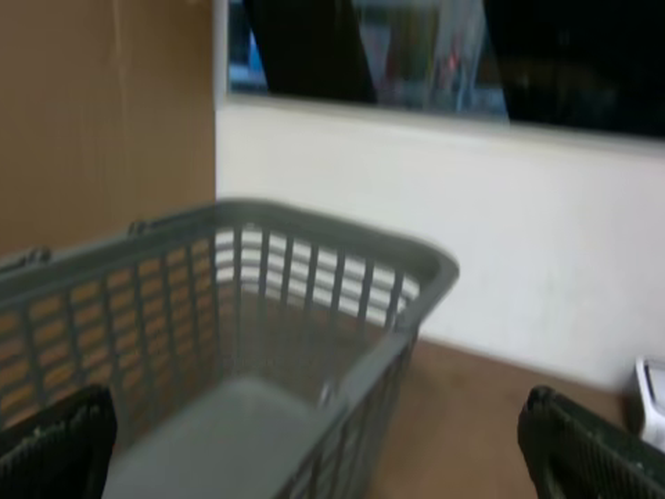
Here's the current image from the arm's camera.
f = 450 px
The depth of pixel (365, 361) is 0.298 meters.
The distance of pixel (365, 361) from pixel (65, 140) is about 0.480 meters.
Of pixel (589, 136) and pixel (190, 194), the camera is farther from pixel (190, 194).
